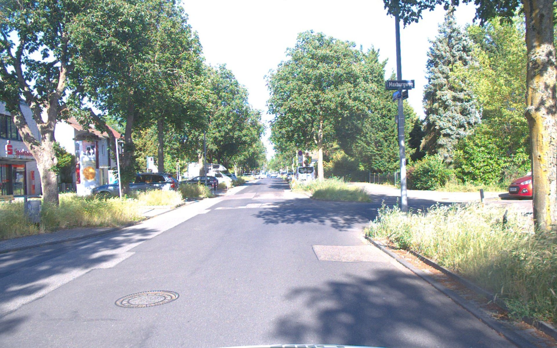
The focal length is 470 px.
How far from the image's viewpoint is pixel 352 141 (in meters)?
44.0

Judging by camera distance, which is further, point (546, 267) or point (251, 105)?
point (251, 105)

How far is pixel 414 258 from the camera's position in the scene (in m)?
8.37

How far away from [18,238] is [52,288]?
6.77 meters

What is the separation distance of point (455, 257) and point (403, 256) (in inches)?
62.6

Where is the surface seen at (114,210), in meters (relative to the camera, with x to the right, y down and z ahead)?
(-5.57, 1.22, 15.44)

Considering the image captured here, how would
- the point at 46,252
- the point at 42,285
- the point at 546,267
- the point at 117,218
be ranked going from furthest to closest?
the point at 117,218, the point at 46,252, the point at 42,285, the point at 546,267

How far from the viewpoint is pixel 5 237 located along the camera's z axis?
12187mm

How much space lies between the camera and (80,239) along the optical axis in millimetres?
12354

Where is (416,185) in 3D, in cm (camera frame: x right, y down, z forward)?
(863, 86, 3040)

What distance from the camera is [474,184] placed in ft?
82.0

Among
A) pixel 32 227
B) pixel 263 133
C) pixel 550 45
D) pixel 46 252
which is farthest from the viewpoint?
pixel 263 133

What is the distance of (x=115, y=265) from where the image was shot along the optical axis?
828cm

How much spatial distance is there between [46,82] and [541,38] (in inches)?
667

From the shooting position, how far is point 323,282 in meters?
6.48

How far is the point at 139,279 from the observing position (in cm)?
700

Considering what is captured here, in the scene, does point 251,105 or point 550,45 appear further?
point 251,105

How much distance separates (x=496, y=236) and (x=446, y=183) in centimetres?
2112

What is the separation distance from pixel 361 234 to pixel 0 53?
11.4m

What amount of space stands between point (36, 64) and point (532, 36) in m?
15.2

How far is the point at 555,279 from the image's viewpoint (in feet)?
15.5

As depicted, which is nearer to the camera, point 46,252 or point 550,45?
point 550,45

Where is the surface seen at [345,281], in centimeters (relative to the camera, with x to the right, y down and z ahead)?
(88, 149, 662)
